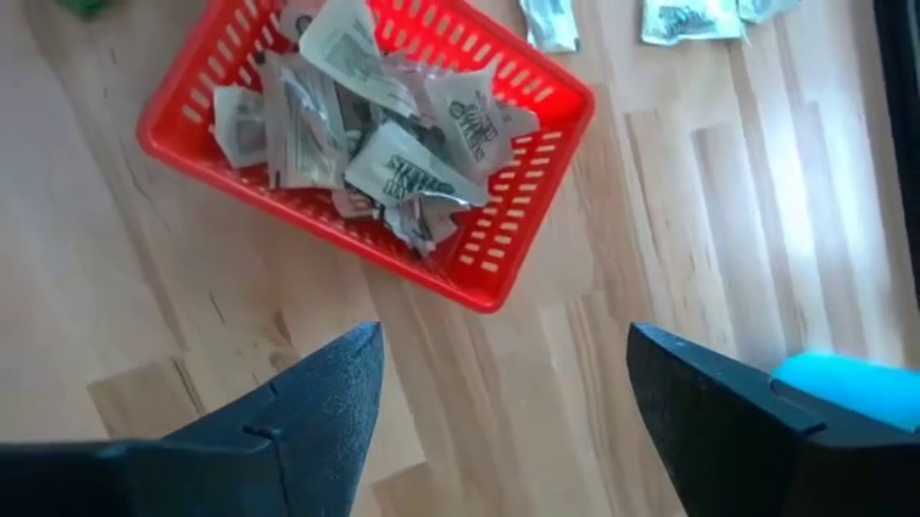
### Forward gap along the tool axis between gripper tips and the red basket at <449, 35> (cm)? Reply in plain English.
The remaining forward travel before the fingers are even with the red basket at <449, 35> is 13.8 cm.

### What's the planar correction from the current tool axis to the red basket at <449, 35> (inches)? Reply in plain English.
To line the gripper up with the red basket at <449, 35> in its own frame, it should move 0.8 in left and 3.0 in up.

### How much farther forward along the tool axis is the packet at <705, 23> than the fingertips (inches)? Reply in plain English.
The forward offset of the packet at <705, 23> from the gripper's fingertips along the gripper's pointing direction is 9.2 in.

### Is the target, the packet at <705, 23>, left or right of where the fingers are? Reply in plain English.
From the hand's current position, the packet at <705, 23> is to the right.

